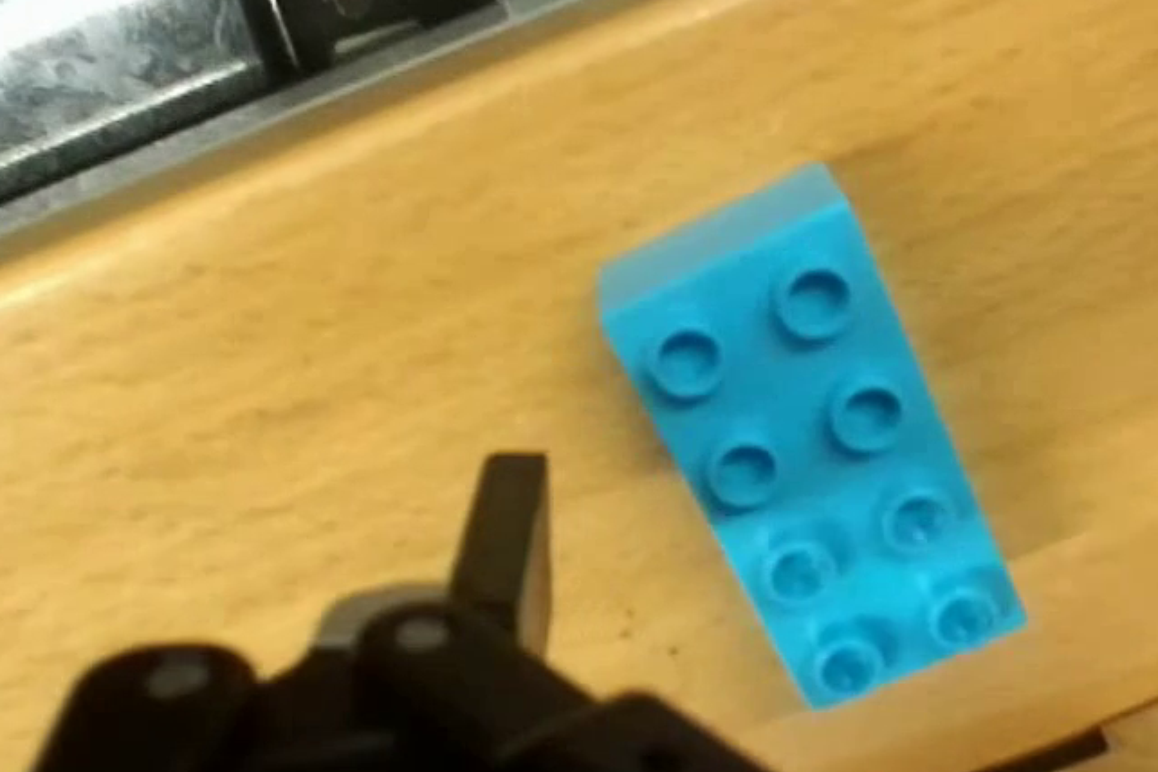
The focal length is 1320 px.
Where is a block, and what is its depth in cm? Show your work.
Pixel: (801, 439)
Edges: (703, 219), (919, 671)
Size in pixels = √((919 − 703)² + (671 − 219)²) = 501 px
Physical size ≈ 7.1 cm
Distance from the camera = focal length × physical size ÷ size in pixels = 1320 × 7.1 ÷ 501 = 18.7 cm
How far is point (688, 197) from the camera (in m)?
0.19
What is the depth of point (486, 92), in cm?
17.8
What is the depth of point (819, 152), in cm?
18.5
